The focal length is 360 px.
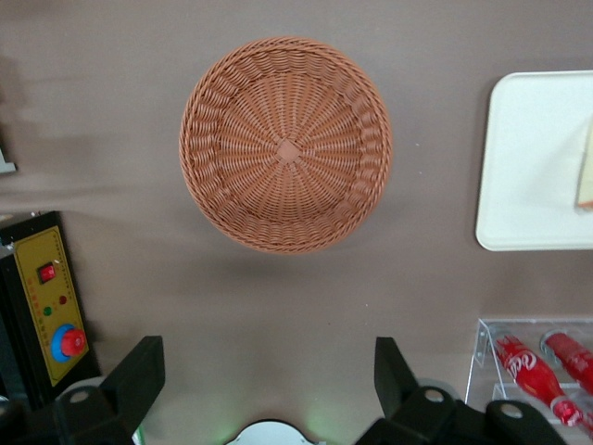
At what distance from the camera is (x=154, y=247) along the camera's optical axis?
59.4cm

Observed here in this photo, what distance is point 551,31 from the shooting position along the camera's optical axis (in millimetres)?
495

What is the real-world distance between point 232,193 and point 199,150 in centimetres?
7.9

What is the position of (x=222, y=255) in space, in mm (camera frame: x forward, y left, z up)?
(595, 126, -46)

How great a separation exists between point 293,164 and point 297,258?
15.5 cm

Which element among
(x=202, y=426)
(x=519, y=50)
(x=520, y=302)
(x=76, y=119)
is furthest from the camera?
(x=202, y=426)

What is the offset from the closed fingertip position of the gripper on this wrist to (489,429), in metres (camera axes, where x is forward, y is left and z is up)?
(-0.068, -0.063, -0.002)

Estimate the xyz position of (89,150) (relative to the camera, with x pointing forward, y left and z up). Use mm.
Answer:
(551, 324, 118)

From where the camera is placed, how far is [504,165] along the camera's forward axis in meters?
0.55

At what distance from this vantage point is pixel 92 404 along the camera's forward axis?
0.333 ft

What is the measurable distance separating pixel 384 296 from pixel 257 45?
43.0cm

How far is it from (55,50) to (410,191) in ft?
1.84

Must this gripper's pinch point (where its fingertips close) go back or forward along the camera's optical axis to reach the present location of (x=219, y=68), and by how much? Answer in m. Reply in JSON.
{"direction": "forward", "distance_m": 0.302}

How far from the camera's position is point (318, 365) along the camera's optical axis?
2.136ft

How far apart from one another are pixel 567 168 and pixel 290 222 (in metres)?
0.43

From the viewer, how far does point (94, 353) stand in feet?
2.13

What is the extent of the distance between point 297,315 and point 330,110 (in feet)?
1.12

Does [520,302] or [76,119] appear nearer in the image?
[76,119]

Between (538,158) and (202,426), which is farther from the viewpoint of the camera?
(202,426)

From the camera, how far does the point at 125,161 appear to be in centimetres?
55.5

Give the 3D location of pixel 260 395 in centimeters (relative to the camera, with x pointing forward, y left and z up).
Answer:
(67.1, 7.2, -31.5)

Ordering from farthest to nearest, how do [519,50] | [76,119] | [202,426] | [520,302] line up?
[202,426], [520,302], [76,119], [519,50]

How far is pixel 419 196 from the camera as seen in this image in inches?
22.12

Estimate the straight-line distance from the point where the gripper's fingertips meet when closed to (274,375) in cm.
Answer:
54.2

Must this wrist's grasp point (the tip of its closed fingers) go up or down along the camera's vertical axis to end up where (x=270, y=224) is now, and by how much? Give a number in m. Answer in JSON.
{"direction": "up", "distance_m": 0.056}

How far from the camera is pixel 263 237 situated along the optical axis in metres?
0.54
